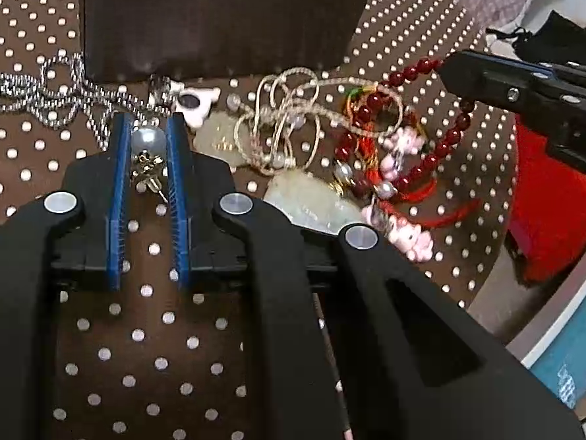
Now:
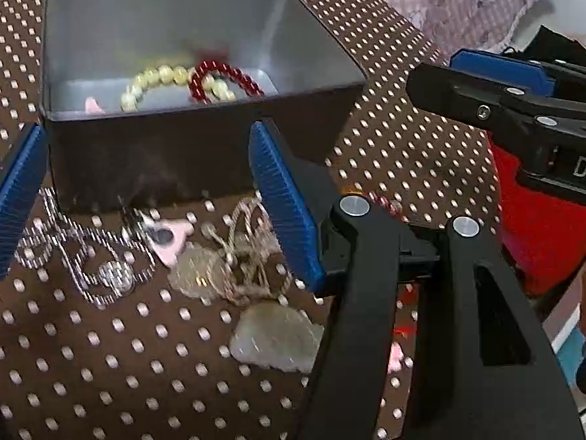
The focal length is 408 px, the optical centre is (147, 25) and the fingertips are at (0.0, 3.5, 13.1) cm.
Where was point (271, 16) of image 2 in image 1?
out of view
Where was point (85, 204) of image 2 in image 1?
[111, 74]
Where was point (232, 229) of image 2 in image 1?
[257, 102]
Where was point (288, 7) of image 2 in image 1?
out of view
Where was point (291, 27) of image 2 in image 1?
out of view
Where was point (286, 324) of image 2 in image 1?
[315, 195]
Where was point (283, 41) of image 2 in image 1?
out of view
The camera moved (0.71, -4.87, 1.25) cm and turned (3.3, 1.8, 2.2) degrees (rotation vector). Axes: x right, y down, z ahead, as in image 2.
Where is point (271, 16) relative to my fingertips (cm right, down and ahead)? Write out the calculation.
In image 1: out of view, so can't triangulate
Estimated depth ≈ 23.9 cm
Right of the camera ≈ 7.5 cm
Down from the camera ≈ -0.6 cm
Offset = (right, down, depth) - fingertips = (7.5, -0.6, 23.9) - (0.0, 3.5, 13.1) = (7.5, -4.1, 10.8) cm
Between the fingers? no
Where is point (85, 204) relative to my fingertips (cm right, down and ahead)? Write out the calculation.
In image 1: (111, 74)
Lens distortion: too large to triangulate
Estimated depth ≈ 16.4 cm
Right of the camera ≈ -2.7 cm
Down from the camera ≈ 7.8 cm
Offset = (right, down, depth) - fingertips = (-2.7, 7.8, 16.4) - (0.0, 3.5, 13.1) = (-2.7, 4.3, 3.3) cm
Between the fingers? no
